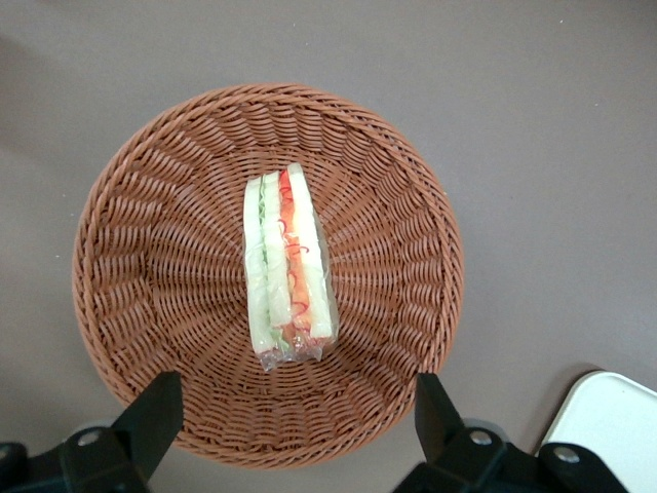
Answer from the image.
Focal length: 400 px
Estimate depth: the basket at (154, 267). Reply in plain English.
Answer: The basket at (154, 267) lies at roughly 33.4 centimetres from the camera.
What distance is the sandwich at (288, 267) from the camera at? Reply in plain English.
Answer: The camera is separated from the sandwich at (288, 267) by 25.6 centimetres.
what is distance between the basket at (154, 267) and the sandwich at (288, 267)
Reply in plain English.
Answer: The Euclidean distance from the basket at (154, 267) to the sandwich at (288, 267) measures 14.5 centimetres.
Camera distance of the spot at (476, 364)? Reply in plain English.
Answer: From the viewpoint of this photo, the spot at (476, 364) is 36.6 centimetres away.
